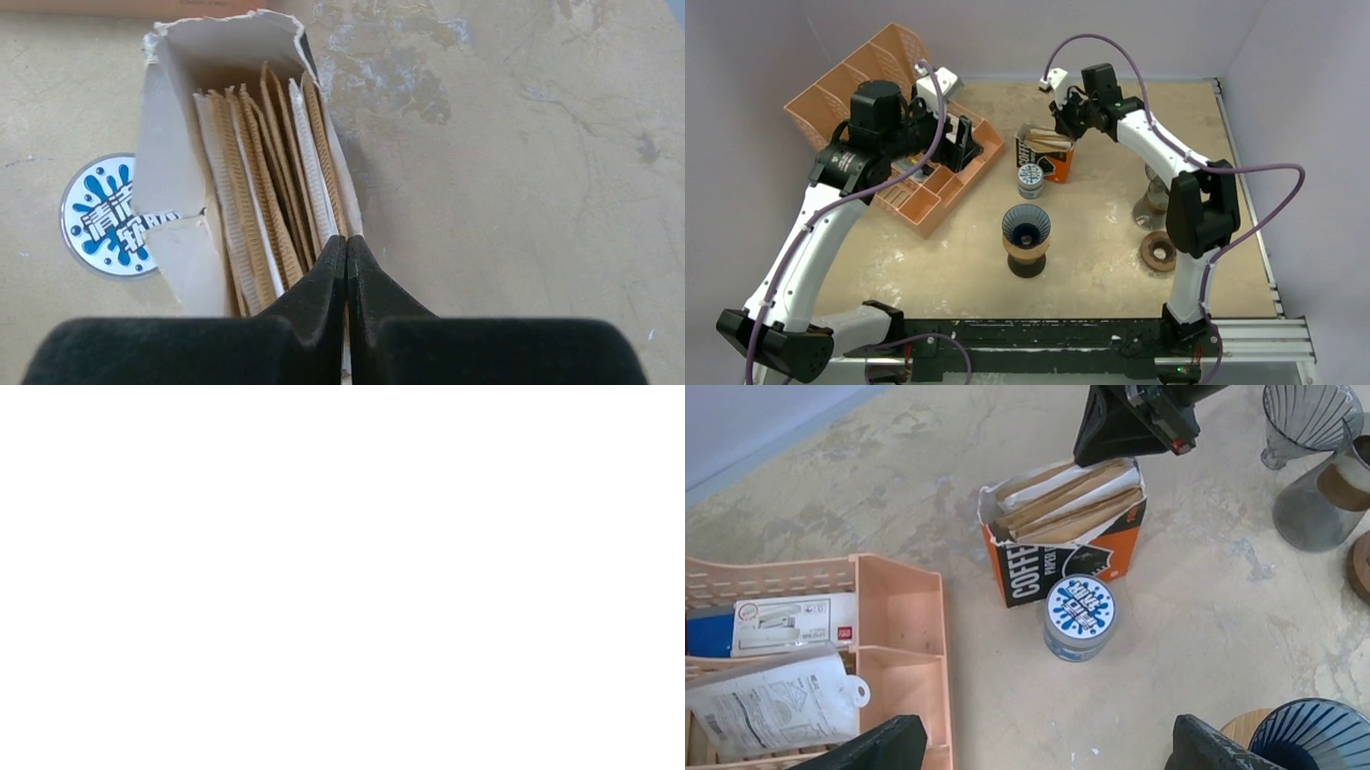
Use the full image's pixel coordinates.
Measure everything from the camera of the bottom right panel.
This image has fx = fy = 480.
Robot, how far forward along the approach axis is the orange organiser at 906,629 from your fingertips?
0.251 metres
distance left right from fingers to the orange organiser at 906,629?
left 0.153 metres
